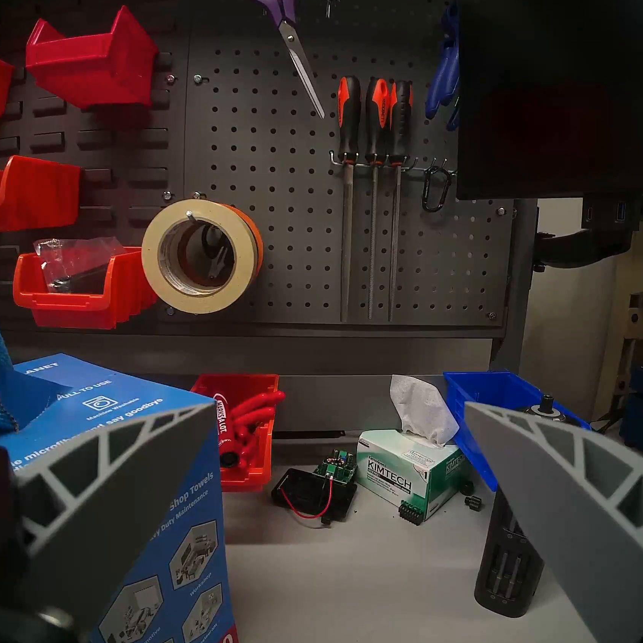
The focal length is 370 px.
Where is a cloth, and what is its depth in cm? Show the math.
Position in the image: (425, 415)
Edges: (413, 433), (432, 384)
Span in pixels = √((432 - 413)² + (433 - 384)²) = 53 px
Physical span ≈ 7.5 cm
Distance = focal length × physical span / span in pixels = 370 × 7.5 / 53 = 52.4 cm
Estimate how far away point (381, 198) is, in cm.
48.2
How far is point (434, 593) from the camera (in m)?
0.332
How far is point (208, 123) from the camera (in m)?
0.452
